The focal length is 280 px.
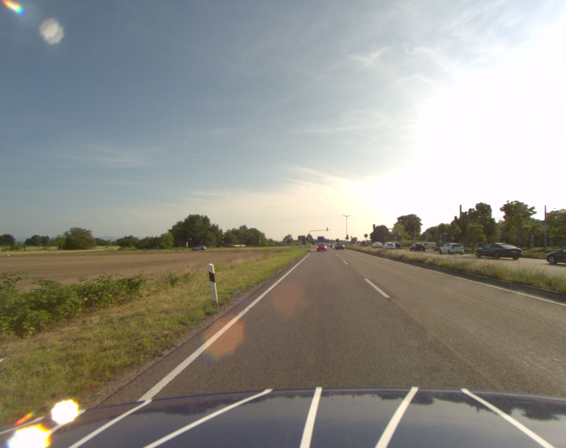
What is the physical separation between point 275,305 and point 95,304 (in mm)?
4990

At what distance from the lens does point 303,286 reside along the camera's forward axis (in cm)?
1066

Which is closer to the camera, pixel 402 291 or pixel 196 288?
pixel 402 291

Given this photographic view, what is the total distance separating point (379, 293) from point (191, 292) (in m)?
6.60

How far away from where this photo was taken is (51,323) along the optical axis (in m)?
7.64

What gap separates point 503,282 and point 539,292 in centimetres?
167

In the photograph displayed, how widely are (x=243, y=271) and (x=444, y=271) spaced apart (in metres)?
11.5

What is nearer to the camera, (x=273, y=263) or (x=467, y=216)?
(x=273, y=263)

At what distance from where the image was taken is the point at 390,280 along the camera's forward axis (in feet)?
36.4

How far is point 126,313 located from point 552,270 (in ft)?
63.1

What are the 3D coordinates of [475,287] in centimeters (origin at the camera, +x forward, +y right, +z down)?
(854, 641, 210)

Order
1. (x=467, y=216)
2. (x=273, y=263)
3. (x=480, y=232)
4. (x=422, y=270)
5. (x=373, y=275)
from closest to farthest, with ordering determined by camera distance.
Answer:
1. (x=373, y=275)
2. (x=422, y=270)
3. (x=273, y=263)
4. (x=480, y=232)
5. (x=467, y=216)

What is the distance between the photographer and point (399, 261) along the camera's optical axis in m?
19.9

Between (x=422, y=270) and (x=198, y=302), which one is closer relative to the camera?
(x=198, y=302)

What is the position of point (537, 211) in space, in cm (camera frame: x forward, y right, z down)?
(2874, 2887, -152)

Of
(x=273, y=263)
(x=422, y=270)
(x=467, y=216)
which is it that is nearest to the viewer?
(x=422, y=270)

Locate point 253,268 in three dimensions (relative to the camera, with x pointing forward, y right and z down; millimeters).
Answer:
(19466, -1877, 3046)

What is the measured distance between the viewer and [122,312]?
859 centimetres

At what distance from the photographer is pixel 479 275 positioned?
9.62m

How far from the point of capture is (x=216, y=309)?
757 cm

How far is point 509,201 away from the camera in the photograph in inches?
1167

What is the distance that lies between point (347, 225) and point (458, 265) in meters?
62.4

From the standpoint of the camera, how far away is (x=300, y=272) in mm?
16008
